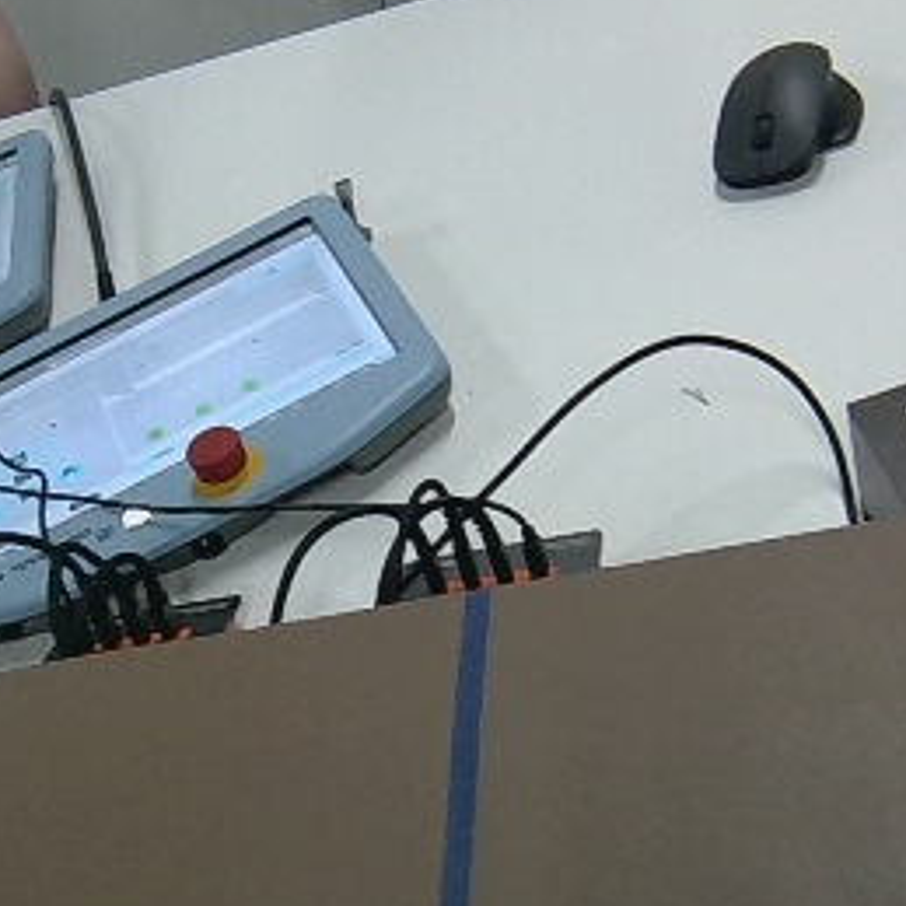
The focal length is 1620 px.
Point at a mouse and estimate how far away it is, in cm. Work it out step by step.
Pixel: (788, 110)
Endpoints: (714, 164), (834, 74)
Span in pixels = sqrt((834 - 714)^2 + (164 - 74)^2) = 150 px
Actual span ≈ 7.8 cm
Distance = focal length * actual span / span in pixels = 1620 * 7.8 / 150 = 84.2 cm
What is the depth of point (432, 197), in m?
0.969
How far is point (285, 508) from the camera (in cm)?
76.1
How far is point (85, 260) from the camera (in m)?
1.052
